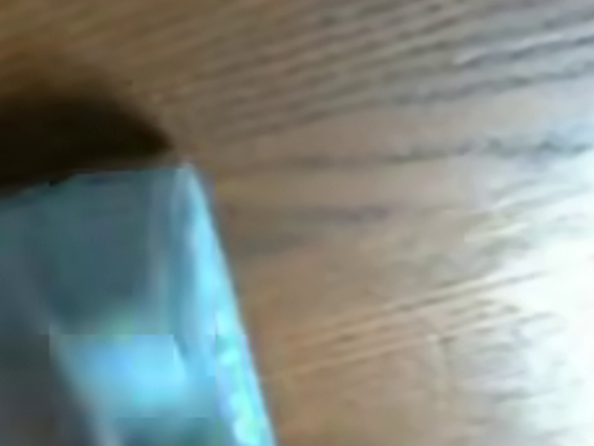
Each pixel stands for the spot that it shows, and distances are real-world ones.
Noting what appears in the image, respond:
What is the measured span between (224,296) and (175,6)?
5.4 cm

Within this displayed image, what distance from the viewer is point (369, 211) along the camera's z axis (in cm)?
16.1

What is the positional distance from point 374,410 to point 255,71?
76mm

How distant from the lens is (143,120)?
14.9cm

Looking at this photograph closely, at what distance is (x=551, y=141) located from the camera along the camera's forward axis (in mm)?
159

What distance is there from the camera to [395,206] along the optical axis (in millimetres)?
161

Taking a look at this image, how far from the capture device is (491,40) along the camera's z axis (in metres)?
0.151

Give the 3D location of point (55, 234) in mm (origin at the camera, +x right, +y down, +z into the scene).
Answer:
(-41, 2, 140)

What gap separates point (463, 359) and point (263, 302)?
0.138ft

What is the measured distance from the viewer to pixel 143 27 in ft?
0.469

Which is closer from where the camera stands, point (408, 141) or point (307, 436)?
point (408, 141)

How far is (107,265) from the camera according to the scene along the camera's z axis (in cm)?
13.6

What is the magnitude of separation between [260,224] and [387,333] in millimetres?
35

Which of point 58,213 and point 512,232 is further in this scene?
point 512,232

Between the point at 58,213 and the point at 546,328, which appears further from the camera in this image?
the point at 546,328

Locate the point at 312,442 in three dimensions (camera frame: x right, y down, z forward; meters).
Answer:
(0.003, 0.047, 0.182)

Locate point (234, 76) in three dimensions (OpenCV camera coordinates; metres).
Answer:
(-0.011, -0.025, 0.148)

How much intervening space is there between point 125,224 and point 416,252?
57 mm

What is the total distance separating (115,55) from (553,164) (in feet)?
0.259

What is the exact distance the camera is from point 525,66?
0.502 ft

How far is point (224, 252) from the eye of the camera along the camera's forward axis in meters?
0.162
